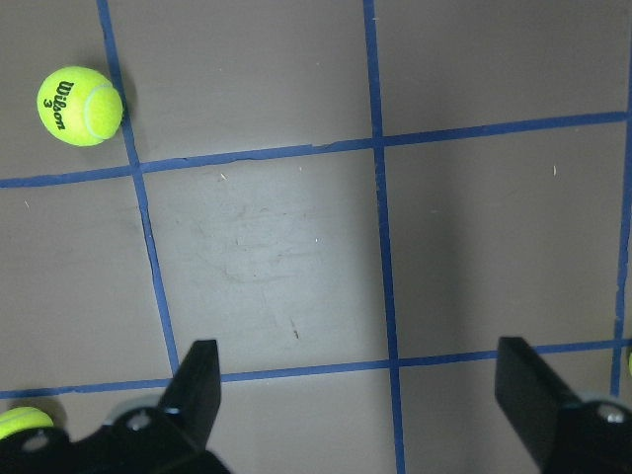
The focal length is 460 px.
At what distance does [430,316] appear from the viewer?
19.35 inches

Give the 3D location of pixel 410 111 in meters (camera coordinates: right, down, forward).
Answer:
(0.081, -0.118, 0.437)

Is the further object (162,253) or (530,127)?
(162,253)

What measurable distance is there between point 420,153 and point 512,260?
147 mm

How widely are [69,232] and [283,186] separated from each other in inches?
8.92

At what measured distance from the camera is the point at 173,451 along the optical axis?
8.5 cm

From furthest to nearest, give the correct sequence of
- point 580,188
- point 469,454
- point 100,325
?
1. point 469,454
2. point 100,325
3. point 580,188

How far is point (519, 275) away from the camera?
47.8cm

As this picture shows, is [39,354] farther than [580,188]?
Yes

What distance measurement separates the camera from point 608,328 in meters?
0.492

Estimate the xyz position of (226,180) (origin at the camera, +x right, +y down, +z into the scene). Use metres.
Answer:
(-0.096, -0.055, 0.457)

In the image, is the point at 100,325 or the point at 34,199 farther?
the point at 100,325

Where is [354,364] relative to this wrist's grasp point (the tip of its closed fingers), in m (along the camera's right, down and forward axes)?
(0.021, 0.104, 0.349)

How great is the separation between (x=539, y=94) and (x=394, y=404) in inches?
14.01

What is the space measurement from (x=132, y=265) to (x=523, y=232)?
403mm

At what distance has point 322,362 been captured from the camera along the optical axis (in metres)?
0.508

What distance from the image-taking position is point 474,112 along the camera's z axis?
0.437 m

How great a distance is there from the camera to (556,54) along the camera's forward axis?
423 mm

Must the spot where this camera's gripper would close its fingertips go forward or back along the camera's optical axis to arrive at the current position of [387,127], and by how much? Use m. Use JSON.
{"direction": "forward", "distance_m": 0.283}

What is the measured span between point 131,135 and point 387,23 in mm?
264

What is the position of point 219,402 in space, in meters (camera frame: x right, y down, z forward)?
(-0.033, 0.052, 0.144)

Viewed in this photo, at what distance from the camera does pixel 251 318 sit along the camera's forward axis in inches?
19.50

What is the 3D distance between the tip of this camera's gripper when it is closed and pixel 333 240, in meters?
0.314

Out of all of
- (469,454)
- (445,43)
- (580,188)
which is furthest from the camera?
(469,454)

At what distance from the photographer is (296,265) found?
47.9 cm

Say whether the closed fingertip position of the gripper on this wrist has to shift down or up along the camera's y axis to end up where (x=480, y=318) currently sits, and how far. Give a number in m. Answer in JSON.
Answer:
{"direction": "down", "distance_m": 0.050}

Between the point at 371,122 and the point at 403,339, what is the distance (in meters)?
0.230
